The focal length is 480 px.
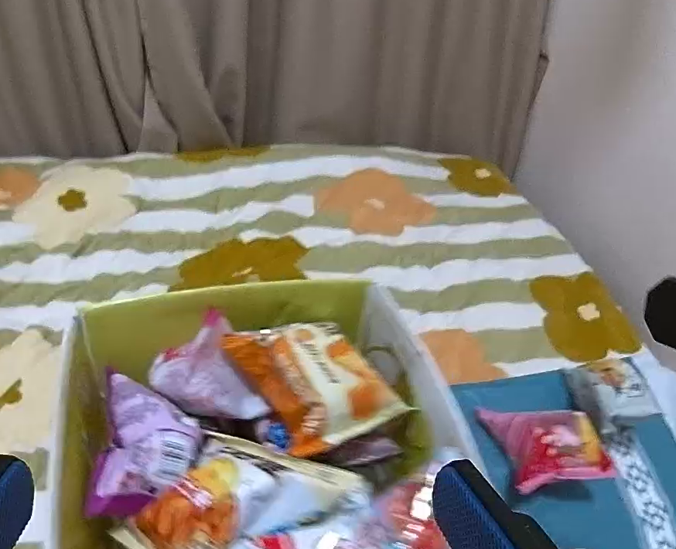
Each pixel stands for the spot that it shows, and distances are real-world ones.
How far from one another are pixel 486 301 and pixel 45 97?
1.218 m

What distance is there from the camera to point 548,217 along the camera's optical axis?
1397mm

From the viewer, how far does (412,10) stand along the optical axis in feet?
4.137

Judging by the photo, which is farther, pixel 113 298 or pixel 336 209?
pixel 336 209

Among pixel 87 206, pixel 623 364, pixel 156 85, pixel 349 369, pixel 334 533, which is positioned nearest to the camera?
pixel 334 533

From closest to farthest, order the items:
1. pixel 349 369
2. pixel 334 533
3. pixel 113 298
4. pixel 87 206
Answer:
pixel 334 533 → pixel 349 369 → pixel 113 298 → pixel 87 206

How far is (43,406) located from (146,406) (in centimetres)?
39.3

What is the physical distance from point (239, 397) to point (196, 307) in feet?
0.258

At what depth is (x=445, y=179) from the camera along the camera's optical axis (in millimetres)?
1326

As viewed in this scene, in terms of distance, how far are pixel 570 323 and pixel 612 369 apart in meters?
0.475

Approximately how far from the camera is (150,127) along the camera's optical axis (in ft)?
3.812

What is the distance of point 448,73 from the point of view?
1409mm

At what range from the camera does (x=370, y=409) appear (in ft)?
1.047

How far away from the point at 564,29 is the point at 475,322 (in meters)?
1.077

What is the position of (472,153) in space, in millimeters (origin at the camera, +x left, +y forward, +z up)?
(-478, 1579, 421)

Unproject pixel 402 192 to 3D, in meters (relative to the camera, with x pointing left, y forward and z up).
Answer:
(-0.168, 1.199, 0.207)

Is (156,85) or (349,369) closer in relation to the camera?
(349,369)

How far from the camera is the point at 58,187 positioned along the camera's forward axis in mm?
964

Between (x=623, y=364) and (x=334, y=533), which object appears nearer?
(x=334, y=533)

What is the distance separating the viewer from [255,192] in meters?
1.098

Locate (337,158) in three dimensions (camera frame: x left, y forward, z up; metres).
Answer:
(-0.007, 1.283, 0.315)

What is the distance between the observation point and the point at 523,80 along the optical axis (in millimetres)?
1430

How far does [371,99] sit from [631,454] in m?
1.221
